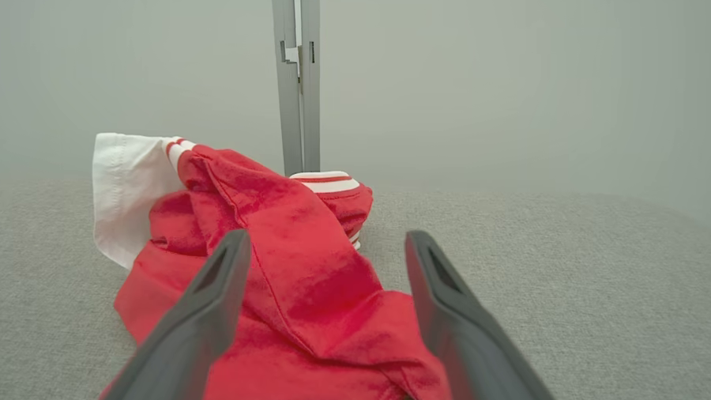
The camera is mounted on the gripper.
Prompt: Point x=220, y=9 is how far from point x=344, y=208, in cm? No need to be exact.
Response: 55 cm.

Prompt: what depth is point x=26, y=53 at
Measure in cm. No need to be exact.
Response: 70 cm.

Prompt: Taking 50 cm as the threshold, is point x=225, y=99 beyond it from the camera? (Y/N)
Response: Y.

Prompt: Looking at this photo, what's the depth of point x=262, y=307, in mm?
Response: 210 mm.

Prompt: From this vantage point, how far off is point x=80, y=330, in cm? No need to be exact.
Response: 24 cm.

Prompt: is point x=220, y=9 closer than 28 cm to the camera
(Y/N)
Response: N.

